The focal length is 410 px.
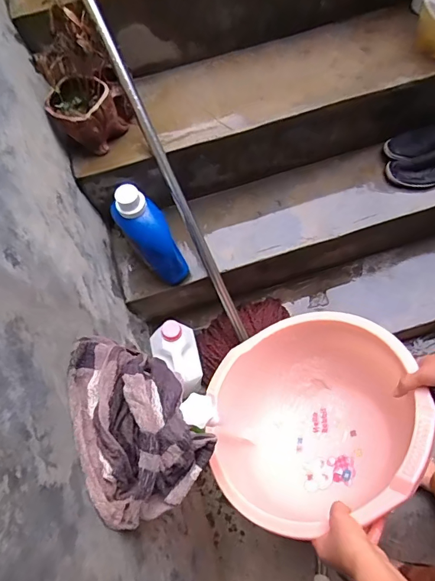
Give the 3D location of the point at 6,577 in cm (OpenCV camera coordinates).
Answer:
(-17.1, 23.3, 35.0)

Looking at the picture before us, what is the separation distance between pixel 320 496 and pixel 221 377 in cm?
25.6

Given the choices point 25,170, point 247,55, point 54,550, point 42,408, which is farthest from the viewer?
point 247,55

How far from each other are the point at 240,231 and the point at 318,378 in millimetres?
468

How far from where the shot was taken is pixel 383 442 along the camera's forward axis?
67.6 cm

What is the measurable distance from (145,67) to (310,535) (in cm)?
102.9

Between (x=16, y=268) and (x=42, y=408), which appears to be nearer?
(x=42, y=408)

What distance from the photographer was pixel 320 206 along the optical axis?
3.592ft

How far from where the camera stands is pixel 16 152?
0.666 m

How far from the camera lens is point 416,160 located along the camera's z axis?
107.2cm

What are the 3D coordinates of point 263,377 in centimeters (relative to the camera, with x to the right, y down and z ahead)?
(8.8, 16.4, 77.2)

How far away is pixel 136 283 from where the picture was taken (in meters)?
1.018

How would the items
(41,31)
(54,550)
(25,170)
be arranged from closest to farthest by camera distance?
(54,550) → (25,170) → (41,31)

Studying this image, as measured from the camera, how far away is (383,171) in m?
1.095

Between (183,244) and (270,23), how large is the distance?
0.611 metres

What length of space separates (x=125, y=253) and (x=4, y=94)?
48.0cm

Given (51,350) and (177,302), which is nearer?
(51,350)

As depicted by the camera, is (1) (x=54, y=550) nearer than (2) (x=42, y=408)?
Yes

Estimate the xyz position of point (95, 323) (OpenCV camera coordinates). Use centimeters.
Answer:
(-22.6, 6.1, 78.6)

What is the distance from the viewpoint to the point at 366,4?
40.62 inches

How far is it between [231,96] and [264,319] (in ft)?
1.906

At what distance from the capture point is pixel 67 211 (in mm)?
831

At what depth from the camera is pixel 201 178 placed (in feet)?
3.470
